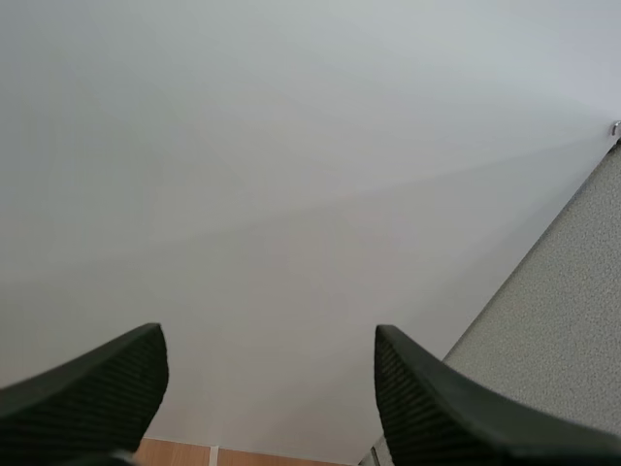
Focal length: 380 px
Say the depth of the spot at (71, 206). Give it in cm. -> Looks like 36.4 cm.
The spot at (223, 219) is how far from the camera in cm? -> About 39.2 cm.
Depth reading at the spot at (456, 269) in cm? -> The camera is 46.8 cm from the spot at (456, 269).
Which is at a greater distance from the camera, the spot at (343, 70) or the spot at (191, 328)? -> My answer is the spot at (191, 328).
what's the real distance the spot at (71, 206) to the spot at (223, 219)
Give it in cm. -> Approximately 14.6 cm.
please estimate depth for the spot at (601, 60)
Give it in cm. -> Its depth is about 36.1 cm.
